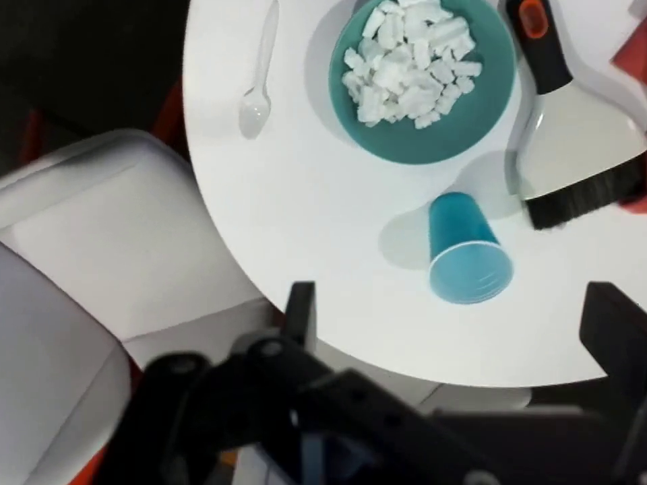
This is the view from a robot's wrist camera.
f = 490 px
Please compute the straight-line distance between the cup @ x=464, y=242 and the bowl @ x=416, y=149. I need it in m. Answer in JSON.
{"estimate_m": 0.110}
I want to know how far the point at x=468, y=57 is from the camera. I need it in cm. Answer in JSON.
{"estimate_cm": 49.2}
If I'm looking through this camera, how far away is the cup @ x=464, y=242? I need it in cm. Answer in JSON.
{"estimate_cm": 50.8}
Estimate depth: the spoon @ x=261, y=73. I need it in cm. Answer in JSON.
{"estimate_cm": 52.0}
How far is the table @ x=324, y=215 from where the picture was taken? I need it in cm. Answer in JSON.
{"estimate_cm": 63.5}
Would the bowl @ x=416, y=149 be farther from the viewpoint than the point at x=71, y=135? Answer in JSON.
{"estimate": false}
